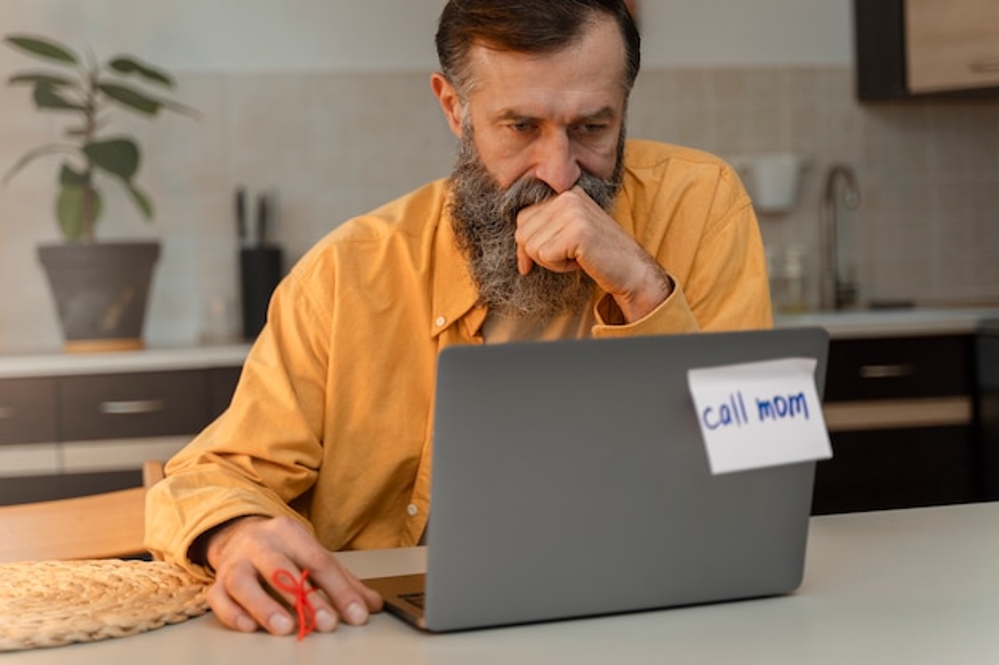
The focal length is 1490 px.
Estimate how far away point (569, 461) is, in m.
1.21
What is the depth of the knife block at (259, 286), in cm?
400.8
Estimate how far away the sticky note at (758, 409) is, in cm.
122.7
